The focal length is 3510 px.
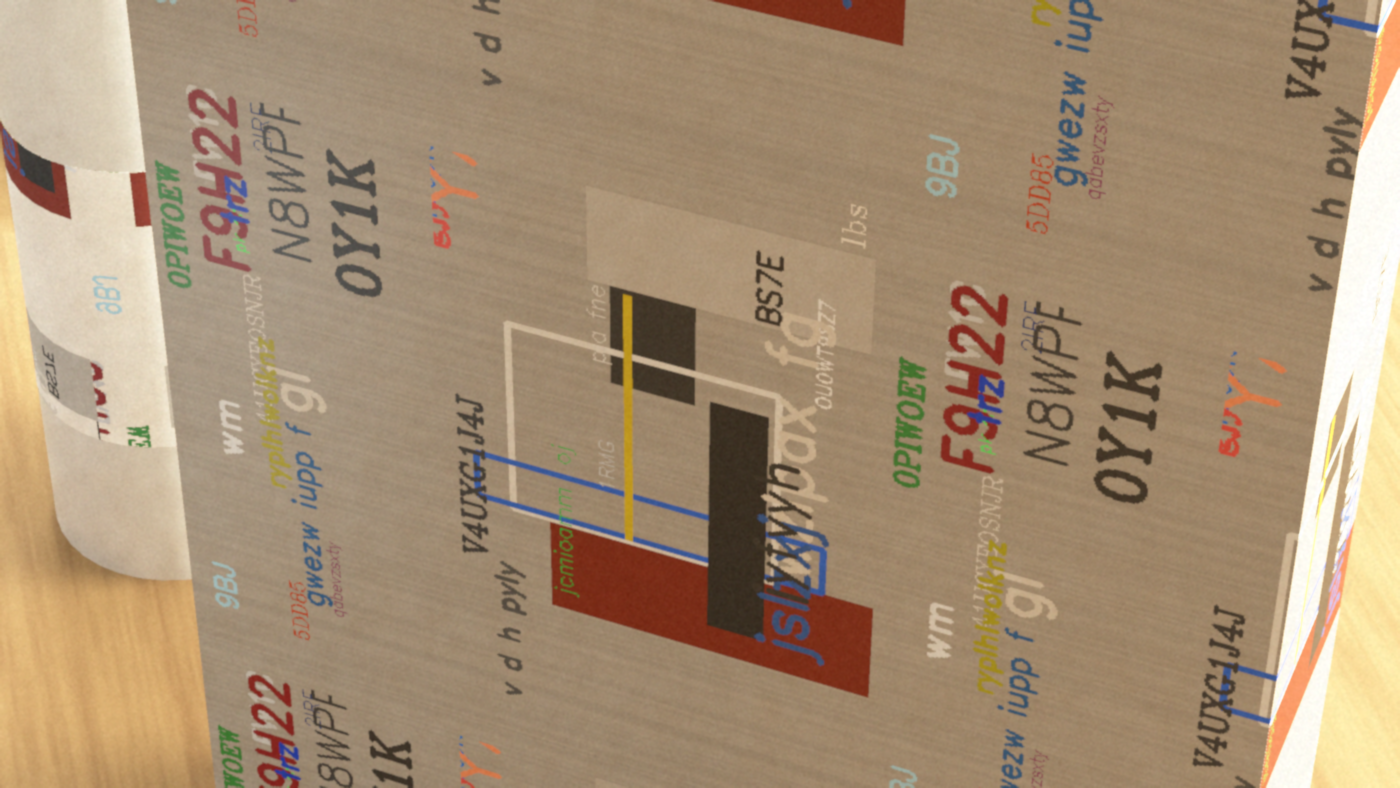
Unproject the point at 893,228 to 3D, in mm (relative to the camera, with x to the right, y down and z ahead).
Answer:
(30, -26, 546)

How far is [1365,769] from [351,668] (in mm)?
234

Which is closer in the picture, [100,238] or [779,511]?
[779,511]

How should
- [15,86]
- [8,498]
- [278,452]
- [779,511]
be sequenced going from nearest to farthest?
[779,511], [278,452], [15,86], [8,498]

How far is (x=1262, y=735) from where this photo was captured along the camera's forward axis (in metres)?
0.580

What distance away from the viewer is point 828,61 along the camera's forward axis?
532 millimetres

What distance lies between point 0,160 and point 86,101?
0.716 feet

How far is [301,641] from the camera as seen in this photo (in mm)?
663

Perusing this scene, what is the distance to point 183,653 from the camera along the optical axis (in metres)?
0.785

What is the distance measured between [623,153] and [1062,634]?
0.359 feet

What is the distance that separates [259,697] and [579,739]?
7.0 centimetres

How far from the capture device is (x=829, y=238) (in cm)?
55.3

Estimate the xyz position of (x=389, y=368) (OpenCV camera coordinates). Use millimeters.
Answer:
(-54, -4, 609)

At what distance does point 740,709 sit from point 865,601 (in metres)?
0.041

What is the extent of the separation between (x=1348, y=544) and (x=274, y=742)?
21.2cm

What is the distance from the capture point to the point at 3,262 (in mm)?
895

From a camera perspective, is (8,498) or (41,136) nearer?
(41,136)

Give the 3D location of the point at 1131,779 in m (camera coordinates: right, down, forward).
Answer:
(0.073, 0.066, 0.598)

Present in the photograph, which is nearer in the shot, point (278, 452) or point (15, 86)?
point (278, 452)

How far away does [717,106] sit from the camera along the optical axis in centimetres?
54.6

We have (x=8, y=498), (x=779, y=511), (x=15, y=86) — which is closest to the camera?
(x=779, y=511)

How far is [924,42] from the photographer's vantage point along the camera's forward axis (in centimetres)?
52.3

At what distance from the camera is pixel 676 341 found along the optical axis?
579mm
